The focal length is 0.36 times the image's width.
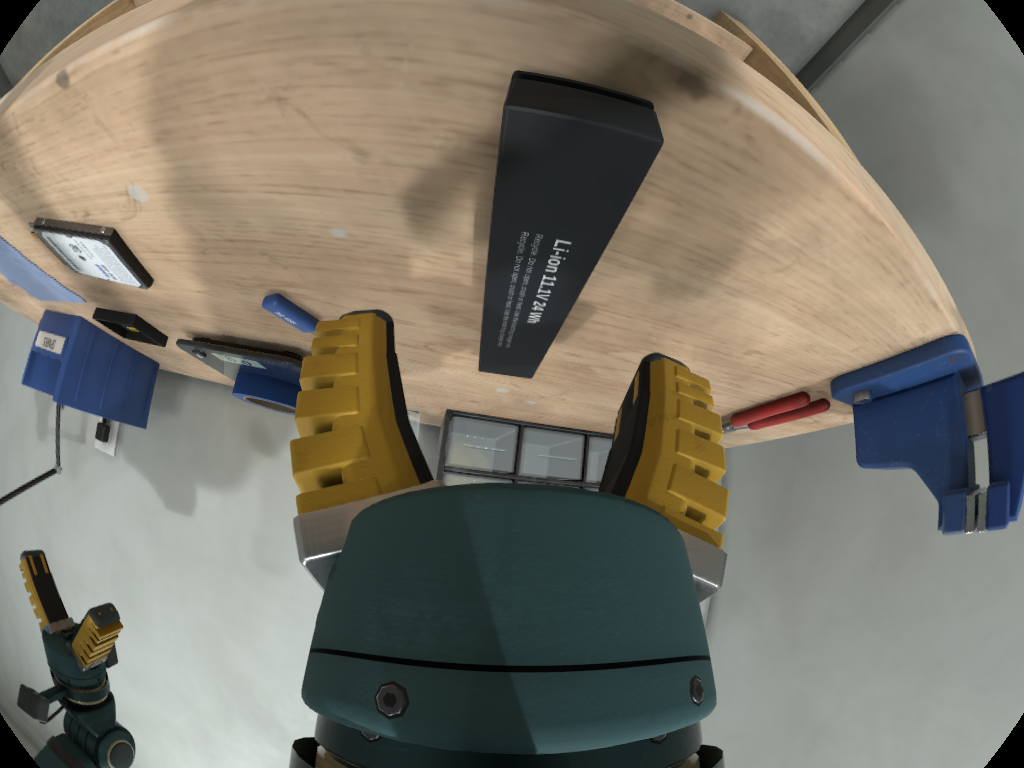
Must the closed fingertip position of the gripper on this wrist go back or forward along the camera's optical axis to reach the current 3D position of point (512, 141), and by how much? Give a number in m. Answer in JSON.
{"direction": "back", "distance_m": 0.048}

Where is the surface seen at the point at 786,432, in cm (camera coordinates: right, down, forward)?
(37.9, 6.7, 40.5)

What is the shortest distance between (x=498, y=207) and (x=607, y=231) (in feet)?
0.104

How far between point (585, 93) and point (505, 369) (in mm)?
173

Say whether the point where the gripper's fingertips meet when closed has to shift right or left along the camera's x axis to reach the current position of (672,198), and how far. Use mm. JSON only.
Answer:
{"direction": "right", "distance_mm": 51}

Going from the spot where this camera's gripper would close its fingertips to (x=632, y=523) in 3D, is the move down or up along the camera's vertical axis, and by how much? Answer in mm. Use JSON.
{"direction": "down", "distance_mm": 19}

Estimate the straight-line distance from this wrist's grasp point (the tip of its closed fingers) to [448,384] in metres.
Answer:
0.244

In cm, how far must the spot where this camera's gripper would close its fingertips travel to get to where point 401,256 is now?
8.3

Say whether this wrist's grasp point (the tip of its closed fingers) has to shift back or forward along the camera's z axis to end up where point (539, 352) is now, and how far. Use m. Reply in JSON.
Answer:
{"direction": "forward", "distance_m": 0.075}

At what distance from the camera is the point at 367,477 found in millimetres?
62

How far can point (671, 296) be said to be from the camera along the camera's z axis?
0.158 m

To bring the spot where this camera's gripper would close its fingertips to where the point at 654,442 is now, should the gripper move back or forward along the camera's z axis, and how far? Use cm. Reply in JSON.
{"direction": "back", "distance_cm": 3.5}

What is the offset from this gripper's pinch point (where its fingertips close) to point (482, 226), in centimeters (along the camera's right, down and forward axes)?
(-1.2, -5.9, 1.1)

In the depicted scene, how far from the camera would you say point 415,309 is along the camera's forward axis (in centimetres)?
20.4

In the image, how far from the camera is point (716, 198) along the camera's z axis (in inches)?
3.78

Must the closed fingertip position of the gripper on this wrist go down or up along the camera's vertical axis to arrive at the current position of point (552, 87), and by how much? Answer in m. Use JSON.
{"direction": "up", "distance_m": 0.067}

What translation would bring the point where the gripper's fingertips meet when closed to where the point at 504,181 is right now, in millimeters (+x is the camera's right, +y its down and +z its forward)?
(-3, -50, -35)

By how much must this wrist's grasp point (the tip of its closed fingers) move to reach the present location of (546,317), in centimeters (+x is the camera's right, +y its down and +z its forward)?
(1.4, -2.8, 3.6)

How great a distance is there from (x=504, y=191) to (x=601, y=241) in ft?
0.109

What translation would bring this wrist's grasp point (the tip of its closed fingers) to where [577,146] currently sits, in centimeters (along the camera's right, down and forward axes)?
(1.4, -5.2, -4.9)
